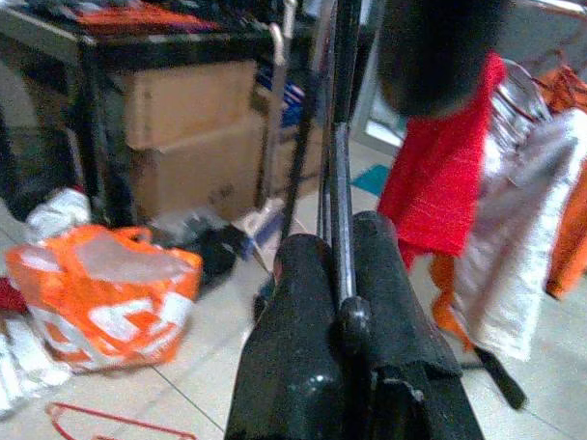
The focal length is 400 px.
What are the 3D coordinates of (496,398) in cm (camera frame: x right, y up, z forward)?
(56.1, -49.5, 106.0)

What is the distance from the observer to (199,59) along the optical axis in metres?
1.04

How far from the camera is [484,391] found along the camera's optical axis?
1.08 metres

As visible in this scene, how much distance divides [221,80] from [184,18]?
186mm

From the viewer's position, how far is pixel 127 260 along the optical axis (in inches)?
33.18

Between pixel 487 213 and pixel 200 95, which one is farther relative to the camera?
pixel 200 95

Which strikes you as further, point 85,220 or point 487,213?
point 85,220

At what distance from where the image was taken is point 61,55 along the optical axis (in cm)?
86.5

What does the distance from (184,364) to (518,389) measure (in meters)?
0.89

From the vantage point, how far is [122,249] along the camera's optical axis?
868mm

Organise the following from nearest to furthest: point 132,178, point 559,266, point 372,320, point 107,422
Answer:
point 372,320, point 559,266, point 107,422, point 132,178

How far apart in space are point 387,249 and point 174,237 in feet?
3.65

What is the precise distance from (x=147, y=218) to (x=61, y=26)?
523 mm

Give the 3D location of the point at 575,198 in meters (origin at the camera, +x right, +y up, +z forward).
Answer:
(0.493, 0.038, 0.670)

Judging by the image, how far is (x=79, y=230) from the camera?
88.9cm

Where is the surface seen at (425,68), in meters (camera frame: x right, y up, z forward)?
(0.038, 0.044, 0.114)

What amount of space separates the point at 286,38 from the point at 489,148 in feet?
2.11

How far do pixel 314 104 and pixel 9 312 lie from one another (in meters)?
0.92

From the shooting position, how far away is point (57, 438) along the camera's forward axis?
0.82 metres

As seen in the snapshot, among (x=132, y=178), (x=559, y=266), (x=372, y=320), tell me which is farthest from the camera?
(x=132, y=178)

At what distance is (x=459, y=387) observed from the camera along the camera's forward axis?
62 mm

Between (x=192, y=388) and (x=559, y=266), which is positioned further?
(x=192, y=388)

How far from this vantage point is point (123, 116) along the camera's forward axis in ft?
3.21
